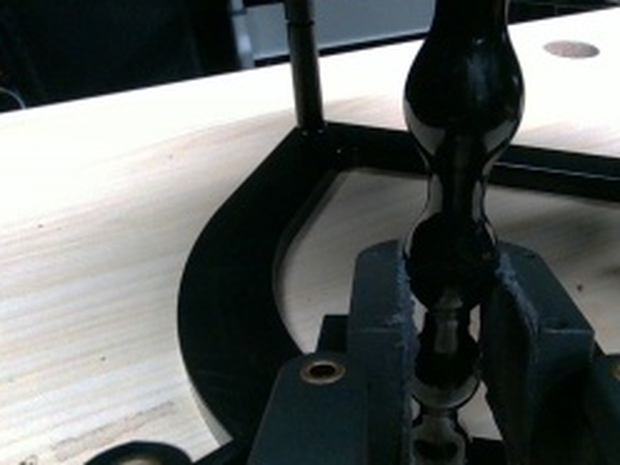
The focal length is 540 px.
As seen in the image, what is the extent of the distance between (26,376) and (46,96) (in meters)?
1.545

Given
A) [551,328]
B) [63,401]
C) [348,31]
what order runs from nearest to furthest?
[551,328]
[63,401]
[348,31]

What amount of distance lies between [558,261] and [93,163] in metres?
0.279

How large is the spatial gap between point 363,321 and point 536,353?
0.025 metres

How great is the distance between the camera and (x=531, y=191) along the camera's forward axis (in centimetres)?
29.2

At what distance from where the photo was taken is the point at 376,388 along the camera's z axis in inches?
3.00

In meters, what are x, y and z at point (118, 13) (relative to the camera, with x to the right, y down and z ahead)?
(-0.448, -0.523, 1.404)

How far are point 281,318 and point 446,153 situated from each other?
14.3 centimetres

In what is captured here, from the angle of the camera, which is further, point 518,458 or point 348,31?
point 348,31

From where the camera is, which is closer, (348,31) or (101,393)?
(101,393)

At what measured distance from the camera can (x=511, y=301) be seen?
0.080 meters

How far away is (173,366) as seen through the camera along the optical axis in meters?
0.220

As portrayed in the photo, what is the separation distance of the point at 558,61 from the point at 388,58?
14.7 centimetres

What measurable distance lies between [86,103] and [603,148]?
0.368m

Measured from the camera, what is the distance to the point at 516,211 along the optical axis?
27.9 cm

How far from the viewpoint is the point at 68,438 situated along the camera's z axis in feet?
0.654

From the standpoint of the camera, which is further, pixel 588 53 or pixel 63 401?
pixel 588 53

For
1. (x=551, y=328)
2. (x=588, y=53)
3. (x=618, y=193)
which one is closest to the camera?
(x=551, y=328)

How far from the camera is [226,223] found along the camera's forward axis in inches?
10.50

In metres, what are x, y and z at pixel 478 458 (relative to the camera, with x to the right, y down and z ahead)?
(0.049, 0.067, 0.152)

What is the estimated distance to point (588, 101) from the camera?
378mm

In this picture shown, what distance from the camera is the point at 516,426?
75 mm

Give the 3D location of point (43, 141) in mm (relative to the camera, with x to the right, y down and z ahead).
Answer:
(-172, -59, 390)
